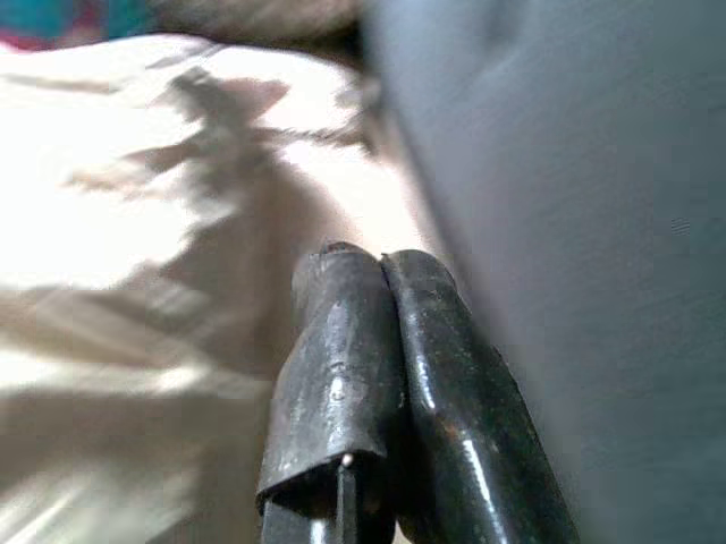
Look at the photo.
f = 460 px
1. Let me know how far beyond the surface at (66,377) the surface at (202,146) sits along the viewing direction. Report lengths in centimetres. Reply in plain English.
16.5 centimeters, approximately.
2. Let me know how far beyond the surface at (639,133) the surface at (148,287) sits along the viewing direction. Report lengths in centimetres. Reply in plain English.
5.3 centimeters, approximately.
3. Let me know how far beyond the surface at (630,262) the surface at (140,192) sits along the viewing direction. Report lengths in centimetres. Reply in plain English.
10.3 centimeters, approximately.
4. Please verify whether the lens is less than 10 centimeters from the surface at (601,236). Yes or no?
No.
